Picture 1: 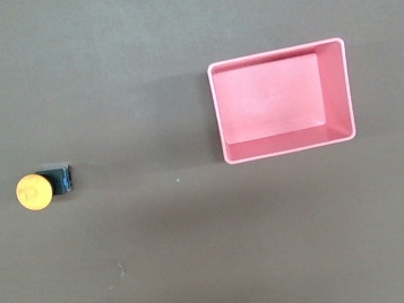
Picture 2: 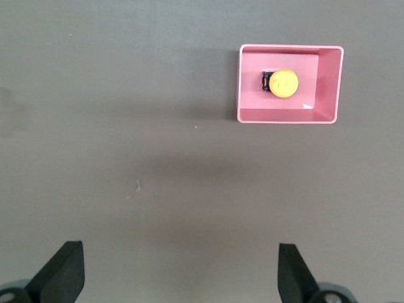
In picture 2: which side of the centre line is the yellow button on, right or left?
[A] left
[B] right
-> B
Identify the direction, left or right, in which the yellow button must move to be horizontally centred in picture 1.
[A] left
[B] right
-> B
